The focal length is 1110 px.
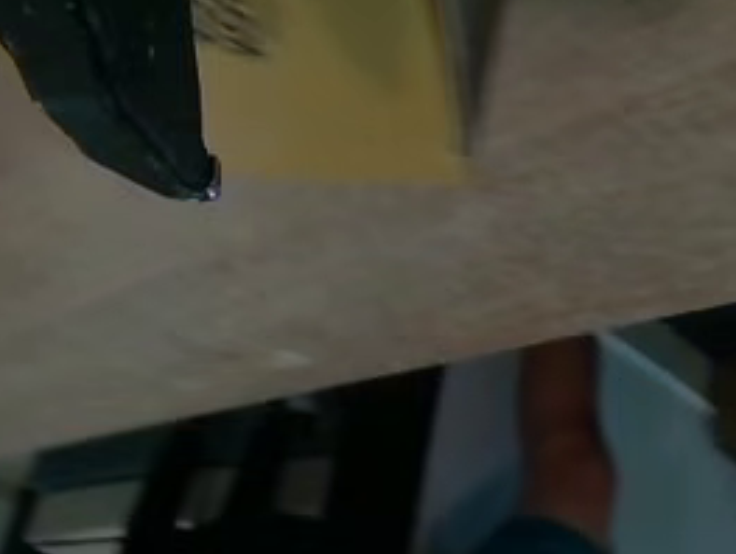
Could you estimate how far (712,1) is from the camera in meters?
0.308

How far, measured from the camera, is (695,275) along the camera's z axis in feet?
1.440

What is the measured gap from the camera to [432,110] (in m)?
0.153

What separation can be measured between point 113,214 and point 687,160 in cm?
25.0

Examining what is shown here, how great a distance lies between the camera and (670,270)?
1.438ft

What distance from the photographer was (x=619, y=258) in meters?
0.438

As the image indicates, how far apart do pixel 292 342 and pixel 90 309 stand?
0.357 ft

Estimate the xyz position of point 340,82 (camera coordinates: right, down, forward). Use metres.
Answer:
(-0.004, -0.026, 0.152)

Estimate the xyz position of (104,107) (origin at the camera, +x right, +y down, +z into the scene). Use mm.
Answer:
(-21, -13, 90)

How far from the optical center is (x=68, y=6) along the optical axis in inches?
3.10

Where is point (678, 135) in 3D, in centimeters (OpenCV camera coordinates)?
(10.3, -4.7, 36.3)

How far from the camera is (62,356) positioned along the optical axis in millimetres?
665

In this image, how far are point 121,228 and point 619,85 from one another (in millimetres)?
249

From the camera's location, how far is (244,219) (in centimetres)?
47.3

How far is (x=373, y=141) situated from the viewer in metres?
0.163
